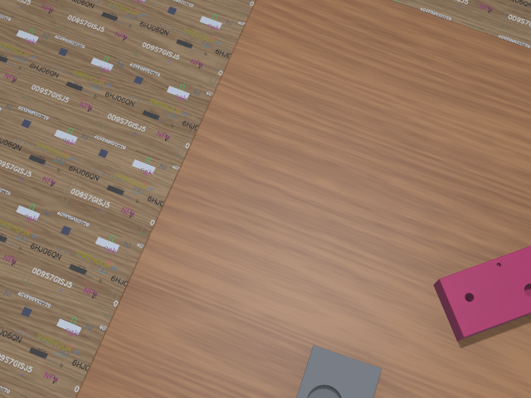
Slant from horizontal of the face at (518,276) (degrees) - 0 degrees
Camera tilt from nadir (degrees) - 17 degrees
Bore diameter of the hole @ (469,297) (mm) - 10 millimeters
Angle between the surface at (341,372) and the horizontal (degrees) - 0 degrees
